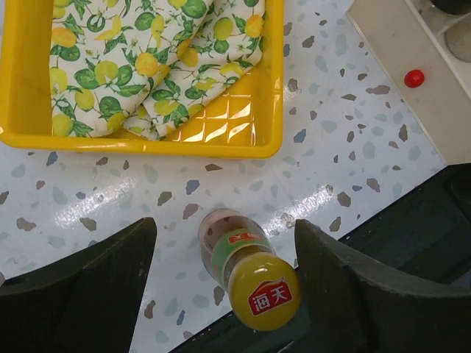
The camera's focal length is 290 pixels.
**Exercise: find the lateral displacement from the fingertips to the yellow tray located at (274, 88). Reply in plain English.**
Estimate: 41 millimetres to the right.

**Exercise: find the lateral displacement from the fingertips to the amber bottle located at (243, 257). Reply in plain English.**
Estimate: 10 millimetres to the right.

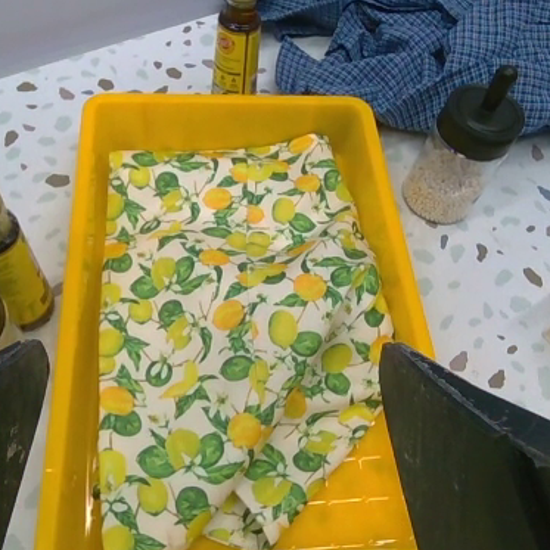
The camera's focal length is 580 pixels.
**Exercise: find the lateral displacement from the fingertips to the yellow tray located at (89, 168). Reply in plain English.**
Estimate: 108 millimetres to the left.

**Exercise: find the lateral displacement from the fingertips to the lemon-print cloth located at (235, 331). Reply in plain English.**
Estimate: 3 millimetres to the right.

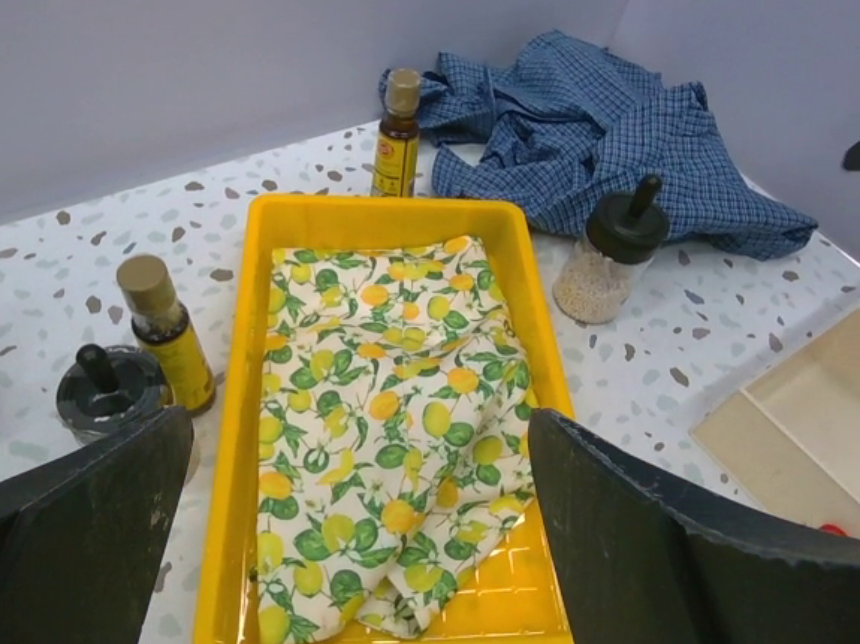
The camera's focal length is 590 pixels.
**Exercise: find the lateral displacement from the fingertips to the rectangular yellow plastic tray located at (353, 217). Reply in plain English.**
Estimate: 23 millimetres to the left.

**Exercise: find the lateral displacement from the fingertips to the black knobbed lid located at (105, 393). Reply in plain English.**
Estimate: 157 millimetres to the left.

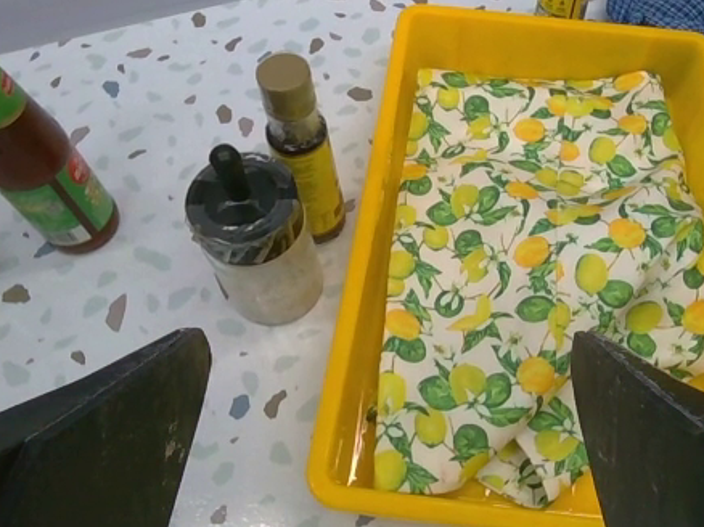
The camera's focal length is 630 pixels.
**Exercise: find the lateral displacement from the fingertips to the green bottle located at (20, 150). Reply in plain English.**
Estimate: 222 millimetres to the left.

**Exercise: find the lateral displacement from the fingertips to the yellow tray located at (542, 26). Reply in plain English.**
Estimate: 103 millimetres to the right.

